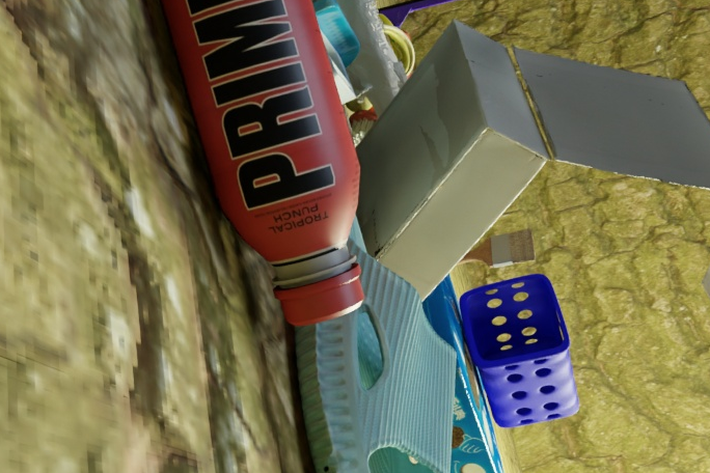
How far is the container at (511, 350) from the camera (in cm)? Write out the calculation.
Opposite edges: (502, 280), (539, 422)
Physical size ≈ 13.3 cm
Apparent size = √((539 − 502)² + (422 − 280)²) = 147 px
Focal length ≈ 950 px
Distance = focal length × physical size ÷ apparent size = 950 × 13.3 ÷ 147 = 86.0 cm
